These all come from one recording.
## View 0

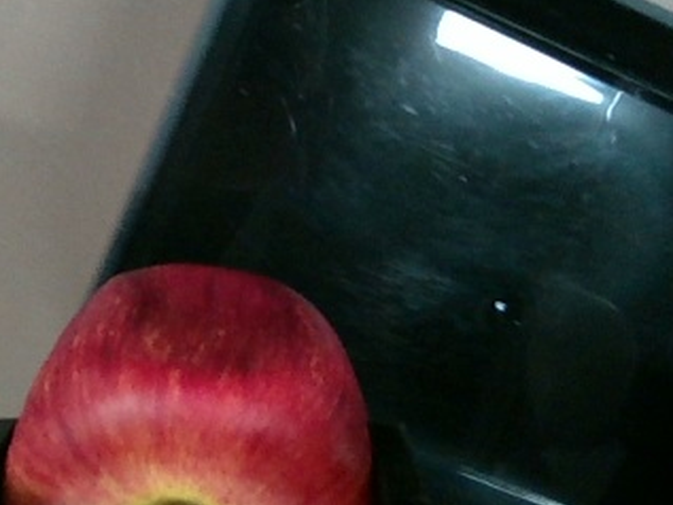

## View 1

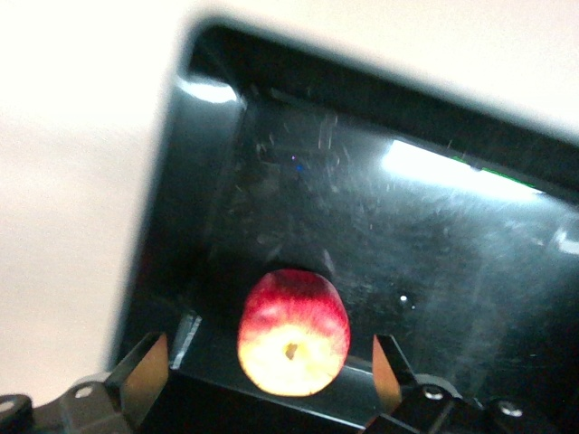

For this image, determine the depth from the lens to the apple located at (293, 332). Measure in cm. 18.7cm
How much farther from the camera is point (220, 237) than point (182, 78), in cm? 11.4cm
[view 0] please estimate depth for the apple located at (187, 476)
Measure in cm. 13.2cm
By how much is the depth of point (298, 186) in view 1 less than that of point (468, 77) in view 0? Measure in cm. 9.0cm
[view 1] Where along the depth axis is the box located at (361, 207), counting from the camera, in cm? 24.1cm
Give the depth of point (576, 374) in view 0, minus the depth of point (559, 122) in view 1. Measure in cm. 15.0cm
